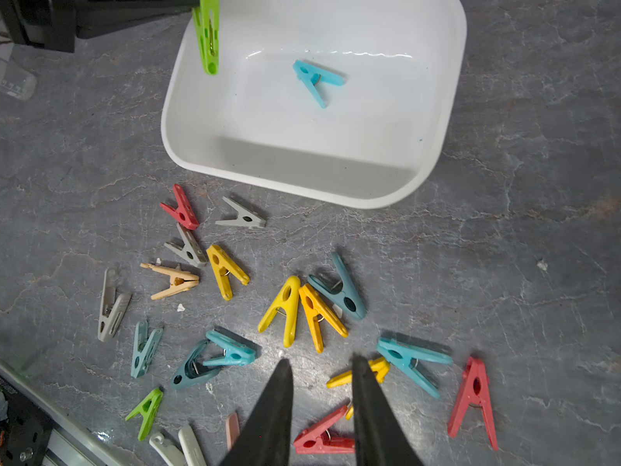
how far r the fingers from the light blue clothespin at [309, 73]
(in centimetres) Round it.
26 centimeters

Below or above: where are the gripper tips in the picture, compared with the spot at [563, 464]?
Above

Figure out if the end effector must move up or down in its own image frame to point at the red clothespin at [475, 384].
Down

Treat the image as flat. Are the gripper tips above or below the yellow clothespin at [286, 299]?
Below

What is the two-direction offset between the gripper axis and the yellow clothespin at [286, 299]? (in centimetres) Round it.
Left: 3 centimeters / down: 8 centimeters

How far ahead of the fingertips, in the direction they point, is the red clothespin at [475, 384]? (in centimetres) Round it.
7 centimeters

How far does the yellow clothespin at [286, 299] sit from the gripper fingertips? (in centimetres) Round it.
15 centimeters

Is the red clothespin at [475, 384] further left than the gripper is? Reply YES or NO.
NO

